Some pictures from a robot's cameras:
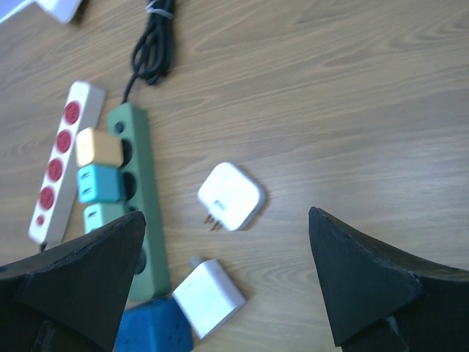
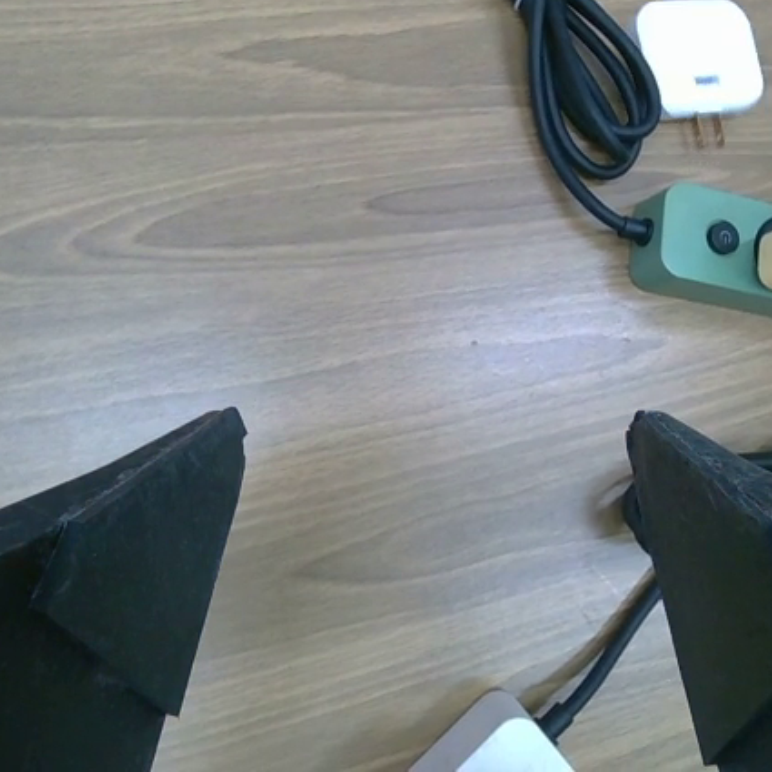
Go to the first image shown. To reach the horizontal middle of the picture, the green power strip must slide right.
